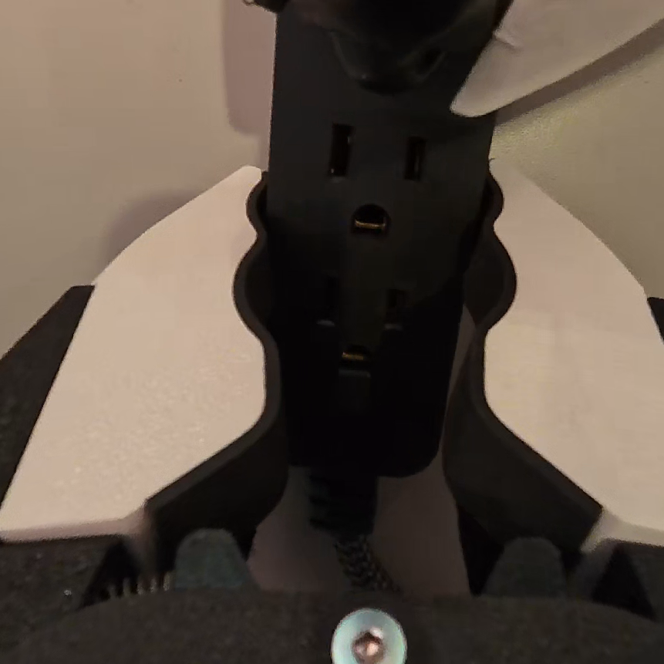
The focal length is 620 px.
Between the spot at pixel (146,32) and the spot at pixel (72,321), the one lying at greater depth is the spot at pixel (146,32).
The distance from the camera to the spot at pixel (645,136) is 5.4 inches.
The spot at pixel (291,256) lies at roughly 4.8 inches from the camera.
